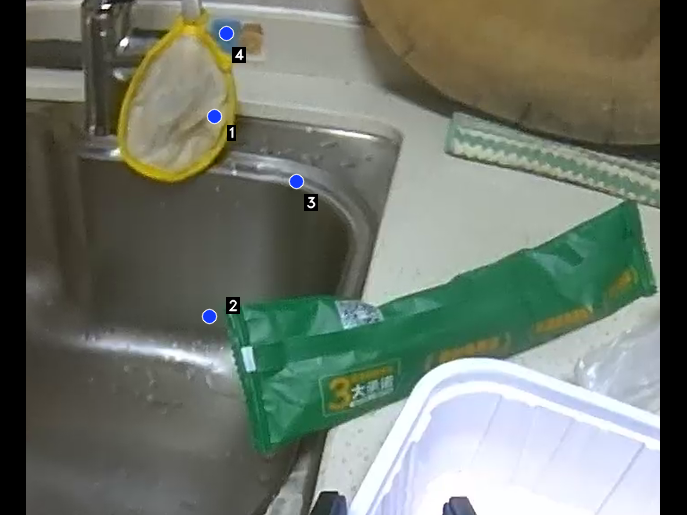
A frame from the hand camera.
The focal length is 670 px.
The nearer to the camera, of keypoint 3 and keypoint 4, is keypoint 3.
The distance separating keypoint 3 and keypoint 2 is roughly 6 in.
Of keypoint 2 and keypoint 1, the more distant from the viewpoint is keypoint 2.
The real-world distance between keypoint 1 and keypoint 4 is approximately 6 in.
